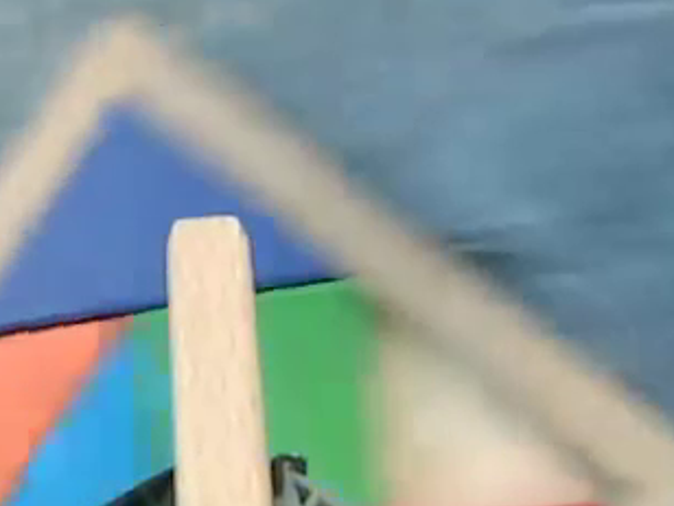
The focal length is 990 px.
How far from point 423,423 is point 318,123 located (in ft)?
0.166

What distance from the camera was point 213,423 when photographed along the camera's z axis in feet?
0.336

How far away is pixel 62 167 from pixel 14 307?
0.97 inches

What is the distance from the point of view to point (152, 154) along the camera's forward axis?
0.518ft

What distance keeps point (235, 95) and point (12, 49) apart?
0.140ft

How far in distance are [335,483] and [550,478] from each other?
0.032 metres

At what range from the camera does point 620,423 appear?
0.144 m

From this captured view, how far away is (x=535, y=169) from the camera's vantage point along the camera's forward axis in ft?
0.501

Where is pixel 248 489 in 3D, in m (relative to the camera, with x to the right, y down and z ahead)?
(-0.009, 0.025, 0.101)

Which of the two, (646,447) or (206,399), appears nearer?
(206,399)

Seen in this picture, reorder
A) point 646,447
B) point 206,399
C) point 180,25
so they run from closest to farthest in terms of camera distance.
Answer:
point 206,399
point 646,447
point 180,25

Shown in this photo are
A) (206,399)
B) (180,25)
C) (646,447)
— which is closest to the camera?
(206,399)

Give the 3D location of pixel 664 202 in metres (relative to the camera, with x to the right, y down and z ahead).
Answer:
(0.046, -0.007, 0.148)

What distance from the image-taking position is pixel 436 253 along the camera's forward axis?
0.150 m

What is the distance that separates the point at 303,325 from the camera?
150 mm

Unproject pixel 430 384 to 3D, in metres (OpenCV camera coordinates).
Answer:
(0.014, 0.020, 0.153)

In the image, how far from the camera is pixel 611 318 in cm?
15.0

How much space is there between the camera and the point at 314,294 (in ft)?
0.493

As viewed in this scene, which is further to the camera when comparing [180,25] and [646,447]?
[180,25]

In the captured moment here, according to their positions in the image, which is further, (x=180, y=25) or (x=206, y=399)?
(x=180, y=25)

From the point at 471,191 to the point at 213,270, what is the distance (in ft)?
0.194

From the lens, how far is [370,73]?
0.159m
